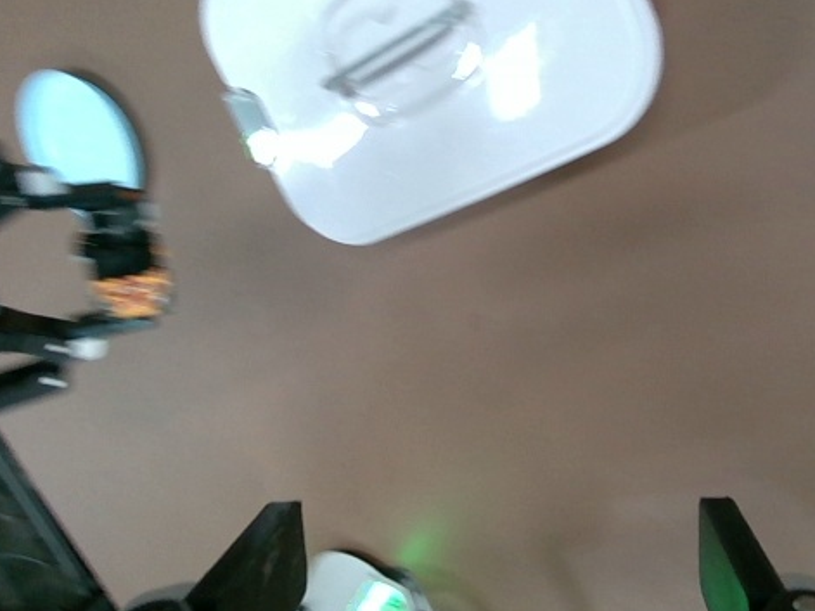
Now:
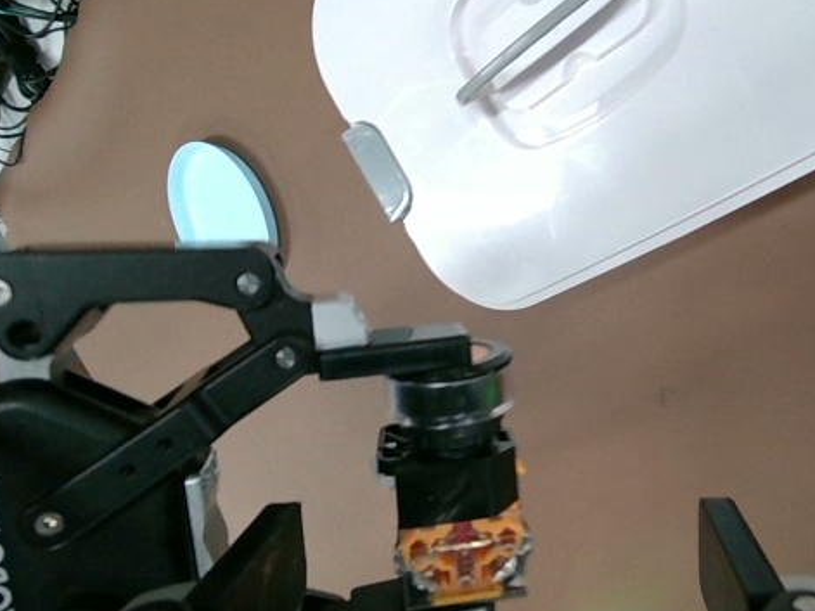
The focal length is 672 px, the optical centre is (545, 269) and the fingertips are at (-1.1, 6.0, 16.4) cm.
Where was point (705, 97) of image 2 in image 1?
[495, 107]
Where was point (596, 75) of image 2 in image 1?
[425, 82]
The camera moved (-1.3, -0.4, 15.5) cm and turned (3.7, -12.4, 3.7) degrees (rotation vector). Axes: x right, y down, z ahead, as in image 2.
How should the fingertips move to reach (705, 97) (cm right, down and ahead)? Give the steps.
Same point in image 1: (495, 107)
Lens distortion: small
With the camera's turn undone = (495, 107) rotated by (-3.7, 12.4, -3.7) degrees = (632, 150)
Parallax in x = 632 - 705 = -73 px
Pixels from centre = 632 - 545 = 87 px
Depth = (focal length · move right - pixels from centre · move ahead) / parallax = (672 · (-1.3) - 87 · 15.5) / (-73) = (-873.6 - 1348.5) / (-73) = -2222.1 / (-73) = 30.4 cm
Right of the camera = (x - centre x) · depth / focal length = (705 - 545) · 30.4 / 672 = 7.2 cm
Down from the camera = (y - centre y) · depth / focal length = (97 - 269) · 30.4 / 672 = -7.8 cm
Offset = (right, down, depth) - fingertips = (7.2, -7.8, 30.4) - (-1.1, 6.0, 16.4) = (8.3, -13.8, 14.0) cm
Would the fingertips close on that exact spot? no
